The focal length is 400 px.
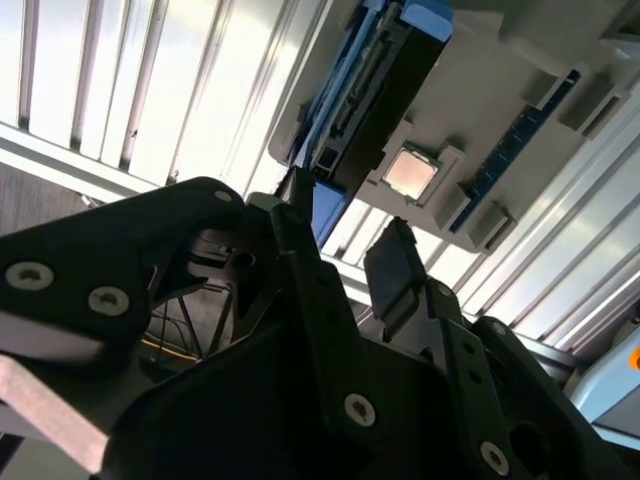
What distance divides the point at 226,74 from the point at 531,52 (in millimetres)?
212

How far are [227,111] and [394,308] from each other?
0.234 metres

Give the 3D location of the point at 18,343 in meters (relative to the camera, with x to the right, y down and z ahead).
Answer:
(-0.045, 0.016, 0.059)

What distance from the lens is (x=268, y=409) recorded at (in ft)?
0.215

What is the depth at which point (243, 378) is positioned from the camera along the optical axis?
0.224 ft

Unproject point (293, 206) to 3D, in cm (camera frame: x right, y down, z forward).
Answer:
(-0.8, -1.0, 11.9)

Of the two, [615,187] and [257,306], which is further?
[615,187]

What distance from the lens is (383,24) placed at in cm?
13.7

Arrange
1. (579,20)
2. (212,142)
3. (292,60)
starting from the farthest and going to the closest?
1. (212,142)
2. (292,60)
3. (579,20)

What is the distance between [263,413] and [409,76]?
0.404 feet

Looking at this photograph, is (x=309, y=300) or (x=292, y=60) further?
(x=292, y=60)

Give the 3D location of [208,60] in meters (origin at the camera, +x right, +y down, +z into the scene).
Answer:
(-0.080, -0.129, 0.286)

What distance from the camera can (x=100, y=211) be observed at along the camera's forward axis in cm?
8.2

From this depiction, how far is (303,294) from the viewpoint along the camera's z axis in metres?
0.082

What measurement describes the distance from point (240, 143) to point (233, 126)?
0.014 m

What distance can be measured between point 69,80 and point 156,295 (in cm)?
28.6

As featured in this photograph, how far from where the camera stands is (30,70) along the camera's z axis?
0.294m

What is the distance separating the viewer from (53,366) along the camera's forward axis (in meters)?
0.061

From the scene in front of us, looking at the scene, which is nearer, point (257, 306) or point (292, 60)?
point (257, 306)

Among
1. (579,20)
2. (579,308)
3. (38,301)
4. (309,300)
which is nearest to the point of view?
(38,301)

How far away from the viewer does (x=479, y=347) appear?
0.313ft

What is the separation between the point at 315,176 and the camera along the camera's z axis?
163 millimetres

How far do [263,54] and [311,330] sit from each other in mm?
259
